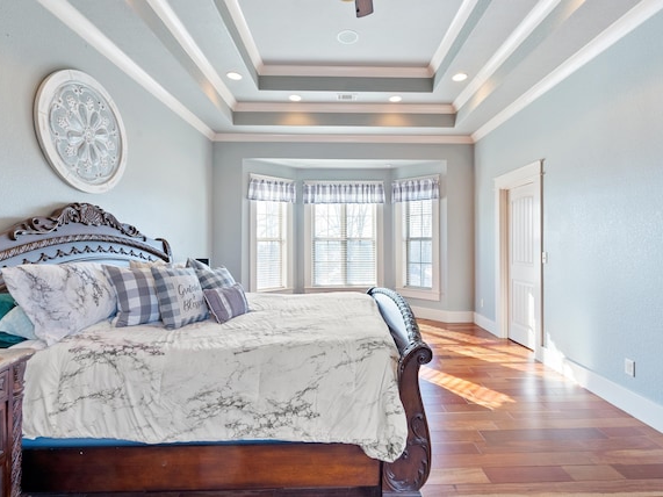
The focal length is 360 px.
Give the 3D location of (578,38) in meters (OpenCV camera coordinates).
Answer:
(1.89, -1.60, 2.67)

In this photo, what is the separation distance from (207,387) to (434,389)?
1.97m

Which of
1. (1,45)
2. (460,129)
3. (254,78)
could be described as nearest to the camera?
(1,45)

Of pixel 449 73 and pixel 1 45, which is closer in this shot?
pixel 1 45

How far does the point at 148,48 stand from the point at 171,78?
1.67 ft

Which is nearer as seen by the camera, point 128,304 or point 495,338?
point 128,304

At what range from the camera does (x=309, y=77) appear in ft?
13.6

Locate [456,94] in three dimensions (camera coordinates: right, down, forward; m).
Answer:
(1.53, -1.87, 4.32)

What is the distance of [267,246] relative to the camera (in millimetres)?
5636

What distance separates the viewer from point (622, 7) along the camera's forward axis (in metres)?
2.30

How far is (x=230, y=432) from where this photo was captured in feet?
5.37

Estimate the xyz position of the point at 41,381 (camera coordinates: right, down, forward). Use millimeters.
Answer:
(-1270, 584, 1645)

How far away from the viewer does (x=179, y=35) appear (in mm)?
3091

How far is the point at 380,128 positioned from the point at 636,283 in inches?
130

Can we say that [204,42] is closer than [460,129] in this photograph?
Yes

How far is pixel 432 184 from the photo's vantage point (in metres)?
5.36

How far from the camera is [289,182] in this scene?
577cm

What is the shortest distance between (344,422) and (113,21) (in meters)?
3.00

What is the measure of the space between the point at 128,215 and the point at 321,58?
2519 mm

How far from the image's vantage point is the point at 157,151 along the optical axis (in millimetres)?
3649

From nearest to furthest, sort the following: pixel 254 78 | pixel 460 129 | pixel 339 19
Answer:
pixel 339 19, pixel 254 78, pixel 460 129

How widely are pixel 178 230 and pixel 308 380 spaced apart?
3.04 m

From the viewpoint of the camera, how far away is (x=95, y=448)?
1.69 metres
